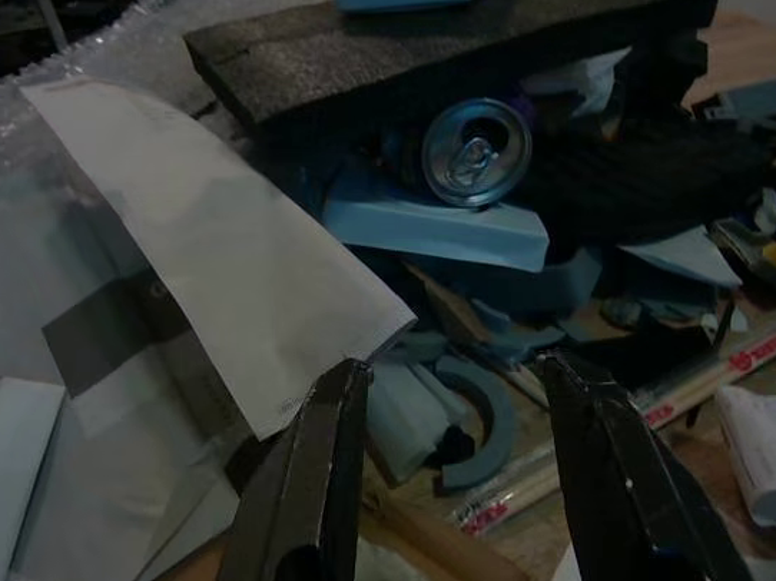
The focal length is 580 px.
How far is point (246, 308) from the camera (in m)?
0.186
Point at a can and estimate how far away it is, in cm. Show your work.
Position in the image: (477, 146)
Edge pixels: (421, 152), (530, 152)
Apparent size = 530 - 421 = 109 px
Actual size: about 5.1 cm
Distance = focal length * actual size / apparent size = 580 * 5.1 / 109 = 27.1 cm
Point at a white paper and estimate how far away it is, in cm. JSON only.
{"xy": [277, 301], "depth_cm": 18.6}
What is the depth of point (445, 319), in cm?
27.1
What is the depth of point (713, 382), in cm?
26.1
